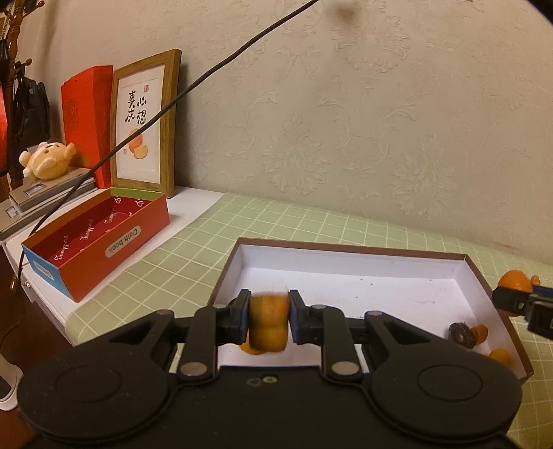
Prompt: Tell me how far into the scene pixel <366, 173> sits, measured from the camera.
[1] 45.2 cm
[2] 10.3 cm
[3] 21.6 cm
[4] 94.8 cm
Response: 1

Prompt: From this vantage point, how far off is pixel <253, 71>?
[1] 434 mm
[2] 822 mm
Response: 1

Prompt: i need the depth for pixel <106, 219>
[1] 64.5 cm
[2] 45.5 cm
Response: 2

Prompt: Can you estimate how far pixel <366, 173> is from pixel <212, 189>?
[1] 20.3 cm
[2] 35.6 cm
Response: 2

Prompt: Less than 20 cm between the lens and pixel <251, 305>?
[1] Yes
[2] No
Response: 1

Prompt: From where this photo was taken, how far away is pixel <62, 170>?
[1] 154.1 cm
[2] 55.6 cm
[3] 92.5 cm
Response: 2

